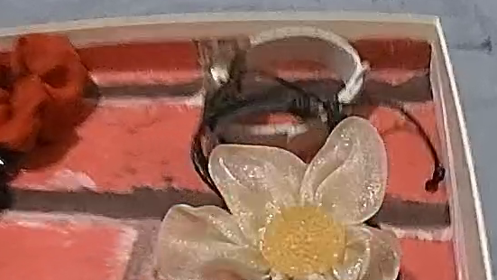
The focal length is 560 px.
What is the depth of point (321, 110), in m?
0.23
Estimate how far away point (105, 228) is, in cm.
22.3
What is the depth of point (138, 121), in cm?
27.2
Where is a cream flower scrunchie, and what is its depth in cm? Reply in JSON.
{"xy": [291, 241], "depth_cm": 12.5}
